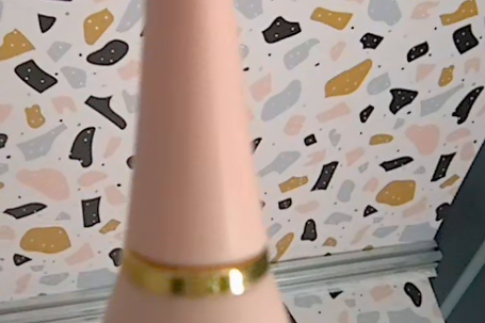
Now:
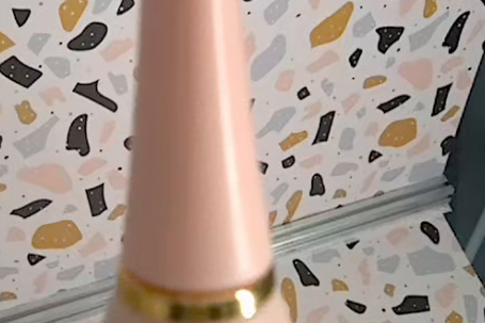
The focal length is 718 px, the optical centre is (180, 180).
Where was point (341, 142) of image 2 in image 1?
[339, 192]
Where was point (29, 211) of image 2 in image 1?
[22, 212]
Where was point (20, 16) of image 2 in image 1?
[45, 22]
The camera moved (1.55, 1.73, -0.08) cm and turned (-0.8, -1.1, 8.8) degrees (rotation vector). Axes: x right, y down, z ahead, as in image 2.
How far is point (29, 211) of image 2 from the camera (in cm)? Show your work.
Same point in image 1: (22, 212)
Lens distortion: small
With the camera's turn undone = (22, 212) rotated by (0.8, 1.1, -8.8) degrees = (42, 225)
Shift in y = 225 − 211 = 14 px
Pixels from centre = 225 − 180 = 45 px
Depth = (focal length × move down − pixels from centre × move ahead) ÷ shift = (718 × 1.73 − 45 × (-0.08)) ÷ 14 = (1242.14 − (-3.6)) ÷ 14 = 1245.74 ÷ 14 = 89.0 cm
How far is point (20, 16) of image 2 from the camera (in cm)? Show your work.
Same point in image 1: (45, 22)
Lens distortion: small, but non-square pixels can throw off triangulation
Estimated depth ≈ 68.7 cm
